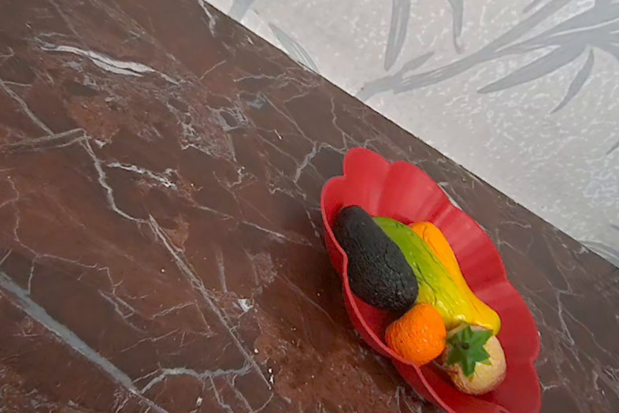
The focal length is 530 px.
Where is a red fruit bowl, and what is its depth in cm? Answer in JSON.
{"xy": [391, 188], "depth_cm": 54.8}
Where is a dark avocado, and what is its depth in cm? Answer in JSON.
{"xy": [380, 277], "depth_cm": 43.7}
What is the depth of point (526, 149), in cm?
79.6
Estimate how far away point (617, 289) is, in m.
0.845
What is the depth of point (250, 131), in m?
0.522
